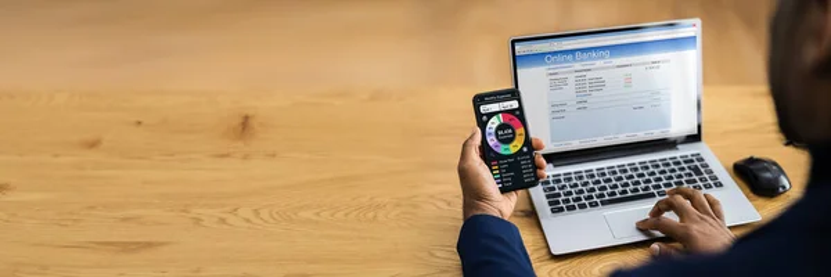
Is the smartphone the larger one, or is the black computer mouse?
The smartphone is larger.
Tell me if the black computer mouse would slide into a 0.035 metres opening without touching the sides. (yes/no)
no
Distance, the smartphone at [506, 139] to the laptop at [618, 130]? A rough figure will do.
0.2 metres or so.
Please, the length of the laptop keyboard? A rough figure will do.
It's 0.3 metres long.
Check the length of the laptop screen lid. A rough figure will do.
around 0.3 metres
